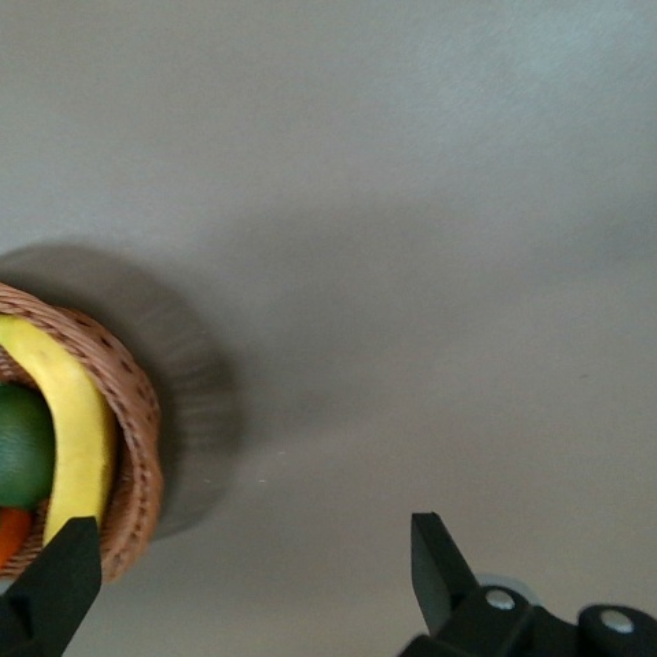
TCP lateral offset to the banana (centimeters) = 12 left
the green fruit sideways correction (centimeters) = 17 left
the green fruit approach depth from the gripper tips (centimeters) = 18
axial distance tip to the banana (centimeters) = 18
